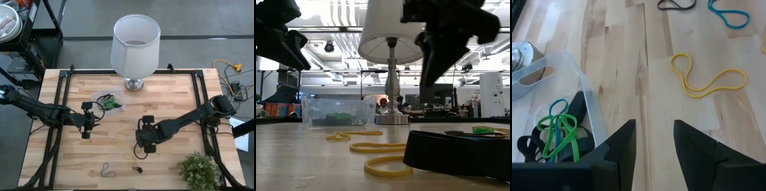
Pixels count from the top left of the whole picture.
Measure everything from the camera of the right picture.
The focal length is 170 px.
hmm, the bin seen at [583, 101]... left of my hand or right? left
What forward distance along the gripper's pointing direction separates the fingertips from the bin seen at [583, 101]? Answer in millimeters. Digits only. 154
